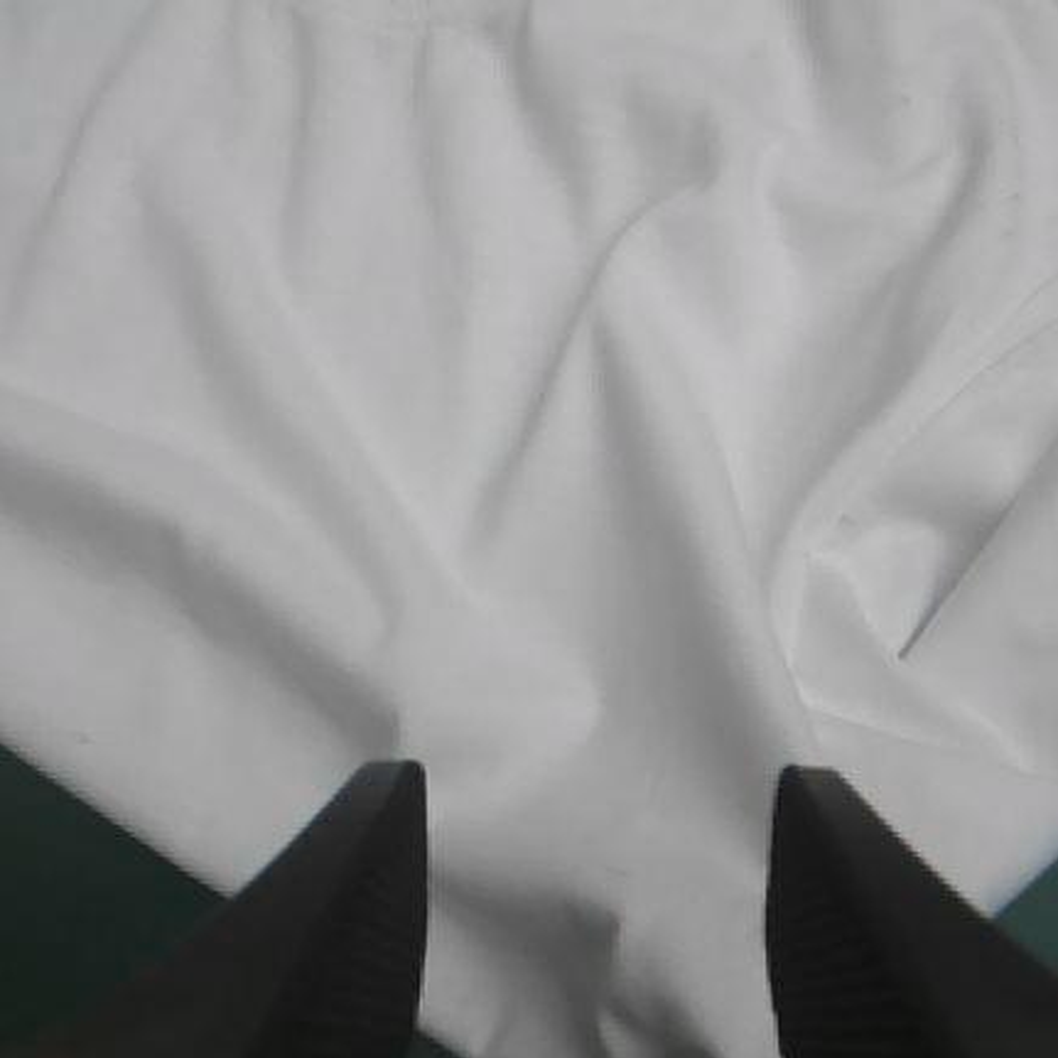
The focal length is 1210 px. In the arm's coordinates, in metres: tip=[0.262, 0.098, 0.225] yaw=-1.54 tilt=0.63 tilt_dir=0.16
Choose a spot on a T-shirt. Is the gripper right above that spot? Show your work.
T-shirt: at (614, 369)
Spot straight below the gripper: (646, 852)
Offset right in the picture ≈ -0.009 m
Offset up in the picture ≈ 0.111 m
Picture right, in the arm's axes = (cos(yaw), sin(yaw)) = (cos(-1.54), sin(-1.54)) = (0.031, -1.000)
Picture up, in the arm's axes = (-sin(yaw), cos(yaw)) = (1.000, 0.031)
Move = offset right × picture right + offset up × picture up = -0.009 × (0.031, -1.000) + 0.111 × (1.000, 0.031) = (0.111, 0.012) m
Goal = tip + move = (0.262, 0.098) + (0.111, 0.012) = (0.373, 0.110) m
Distance to move = √(0.111² + 0.012²) = 0.112 m
Lined up (within 0.02 m)? 0.112 ≥ 0.02, so no
